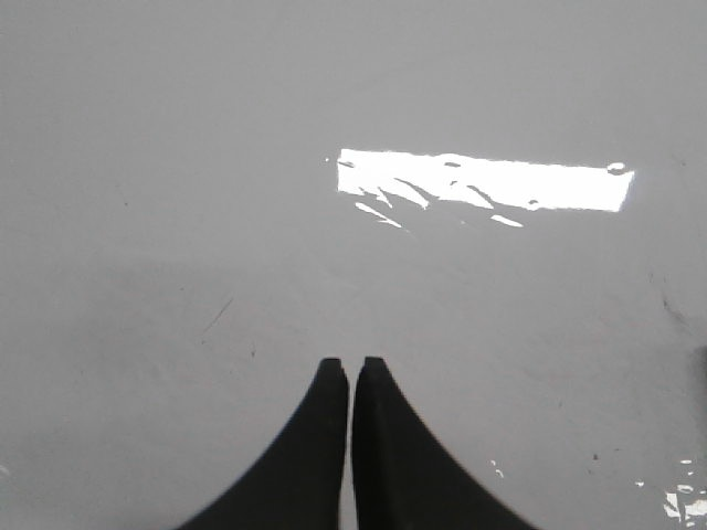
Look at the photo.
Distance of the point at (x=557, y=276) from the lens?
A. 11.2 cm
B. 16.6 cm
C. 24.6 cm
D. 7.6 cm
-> C
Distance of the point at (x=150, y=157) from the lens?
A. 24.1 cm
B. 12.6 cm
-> A
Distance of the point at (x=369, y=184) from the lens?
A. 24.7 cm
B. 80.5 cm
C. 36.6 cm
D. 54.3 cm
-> A
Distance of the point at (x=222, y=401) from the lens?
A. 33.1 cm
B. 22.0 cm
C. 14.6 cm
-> B
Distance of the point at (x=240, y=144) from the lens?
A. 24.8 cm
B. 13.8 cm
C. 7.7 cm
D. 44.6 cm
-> A
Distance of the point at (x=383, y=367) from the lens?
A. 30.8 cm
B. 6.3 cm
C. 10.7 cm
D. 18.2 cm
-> C
